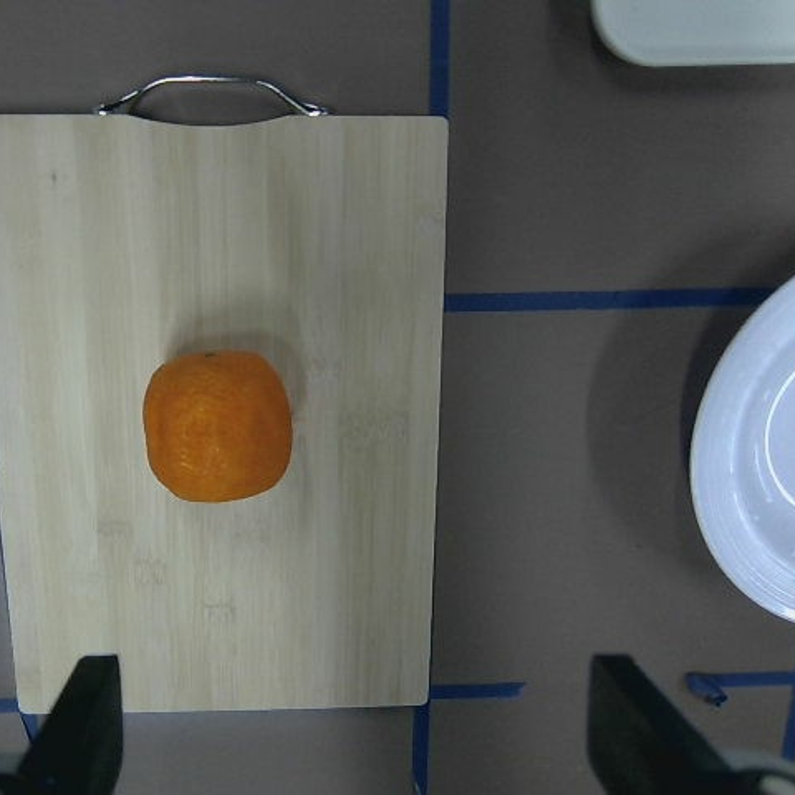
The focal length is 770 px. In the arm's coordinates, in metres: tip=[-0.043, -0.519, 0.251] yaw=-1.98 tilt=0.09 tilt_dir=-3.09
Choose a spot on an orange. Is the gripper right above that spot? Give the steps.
Orange: pixel (216, 414)
Spot straight below the gripper: (296, 417)
Offset right in the picture: about -0.039 m
Offset up in the picture: about 0.017 m
Picture right, in the arm's axes = (cos(yaw), sin(yaw)) = (cos(-1.98), sin(-1.98)) = (-0.398, -0.917)
Picture up, in the arm's axes = (-sin(yaw), cos(yaw)) = (0.917, -0.398)
Move = offset right * picture right + offset up * picture up = -0.039 * (-0.398, -0.917) + 0.017 * (0.917, -0.398) = (0.031, 0.029) m
Target = tip + move = (-0.043, -0.519) + (0.031, 0.029) = (-0.012, -0.490) m
Length of the move = sqrt(0.031^2 + 0.029^2) = 0.042 m
Lined up (within 0.02 m)? 0.042 >= 0.02, so no
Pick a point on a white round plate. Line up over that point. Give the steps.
White round plate: pixel (754, 434)
Spot straight below the gripper: (296, 417)
Offset right in the picture: about 0.249 m
Offset up in the picture: about -0.017 m
Picture right, in the arm's axes = (cos(yaw), sin(yaw)) = (cos(-1.98), sin(-1.98)) = (-0.398, -0.917)
Picture up, in the arm's axes = (-sin(yaw), cos(yaw)) = (0.917, -0.398)
Move = offset right * picture right + offset up * picture up = 0.249 * (-0.398, -0.917) + (-0.017) * (0.917, -0.398) = (-0.115, -0.222) m
Target = tip + move = (-0.043, -0.519) + (-0.115, -0.222) = (-0.158, -0.741) m
Length of the move = sqrt((-0.115)^2 + (-0.222)^2) = 0.250 m
Already lined up (within 0.02 m)? 0.250 >= 0.02, so no
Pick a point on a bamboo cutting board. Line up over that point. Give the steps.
Bamboo cutting board: pixel (139, 240)
Spot straight below the gripper: (296, 417)
Offset right in the picture: about -0.078 m
Offset up in the picture: about 0.095 m
Picture right, in the arm's axes = (cos(yaw), sin(yaw)) = (cos(-1.98), sin(-1.98)) = (-0.398, -0.917)
Picture up, in the arm's axes = (-sin(yaw), cos(yaw)) = (0.917, -0.398)
Move = offset right * picture right + offset up * picture up = -0.078 * (-0.398, -0.917) + 0.095 * (0.917, -0.398) = (0.118, 0.034) m
Target = tip + move = (-0.043, -0.519) + (0.118, 0.034) = (0.075, -0.485) m
Length of the move = sqrt(0.118^2 + 0.034^2) = 0.123 m
Already lined up (within 0.02 m)? 0.123 >= 0.02, so no
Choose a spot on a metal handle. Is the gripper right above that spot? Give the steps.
Metal handle: pixel (125, 106)
Spot straight below the gripper: (296, 417)
Offset right in the picture: about -0.083 m
Offset up in the picture: about 0.160 m
Picture right, in the arm's axes = (cos(yaw), sin(yaw)) = (cos(-1.98), sin(-1.98)) = (-0.398, -0.917)
Picture up, in the arm's axes = (-sin(yaw), cos(yaw)) = (0.917, -0.398)
Move = offset right * picture right + offset up * picture up = -0.083 * (-0.398, -0.917) + 0.160 * (0.917, -0.398) = (0.180, 0.012) m
Target = tip + move = (-0.043, -0.519) + (0.180, 0.012) = (0.137, -0.507) m
Length of the move = sqrt(0.180^2 + 0.012^2) = 0.180 m
Lined up (within 0.02 m)? 0.180 >= 0.02, so no
